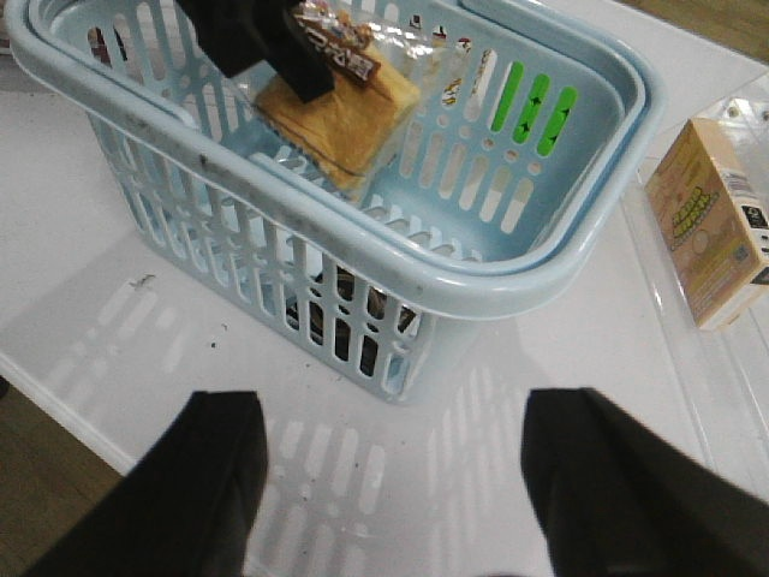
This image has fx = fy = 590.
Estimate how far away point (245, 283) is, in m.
0.40
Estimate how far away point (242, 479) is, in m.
0.09
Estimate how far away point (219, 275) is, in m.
0.40
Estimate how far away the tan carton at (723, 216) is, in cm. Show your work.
Physical span ≈ 8.3 cm
Opposite edges: (665, 239), (760, 203)
Span in pixels = sqrt((760 - 665)^2 + (239 - 203)^2) = 102 px
Distance from the camera = focal length * physical span / span in pixels = 590 * 8.3 / 102 = 48.0 cm
